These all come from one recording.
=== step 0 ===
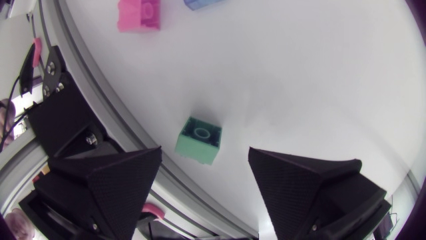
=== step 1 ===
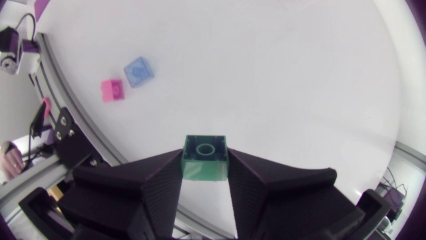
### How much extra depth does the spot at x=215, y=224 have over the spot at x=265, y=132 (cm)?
3.4cm

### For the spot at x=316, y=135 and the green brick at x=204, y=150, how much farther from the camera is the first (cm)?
11.4cm

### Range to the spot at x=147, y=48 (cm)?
19.7cm

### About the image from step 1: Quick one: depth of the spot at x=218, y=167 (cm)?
9.1cm

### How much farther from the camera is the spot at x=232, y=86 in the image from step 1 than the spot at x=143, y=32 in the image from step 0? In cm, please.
9.4cm

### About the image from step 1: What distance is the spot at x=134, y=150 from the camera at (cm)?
22.1cm

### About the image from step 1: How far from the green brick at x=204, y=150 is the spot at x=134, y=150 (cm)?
17.0cm

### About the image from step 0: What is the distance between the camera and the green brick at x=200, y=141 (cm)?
11.7cm

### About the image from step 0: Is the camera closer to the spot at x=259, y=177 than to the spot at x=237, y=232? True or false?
true

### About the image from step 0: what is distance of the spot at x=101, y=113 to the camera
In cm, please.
11.2cm

